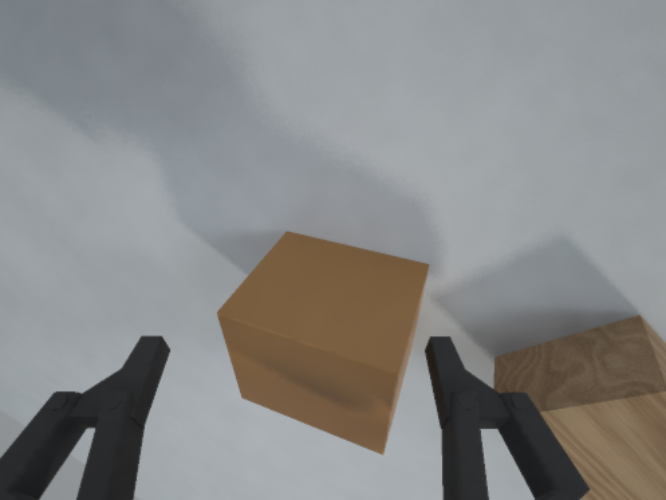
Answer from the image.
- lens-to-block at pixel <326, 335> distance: 10.0 cm
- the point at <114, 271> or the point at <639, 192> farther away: The point at <114, 271>
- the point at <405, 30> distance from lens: 8.7 cm
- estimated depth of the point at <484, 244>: 11.3 cm
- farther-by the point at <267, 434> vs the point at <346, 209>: 14.9 cm
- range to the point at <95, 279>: 22.8 cm
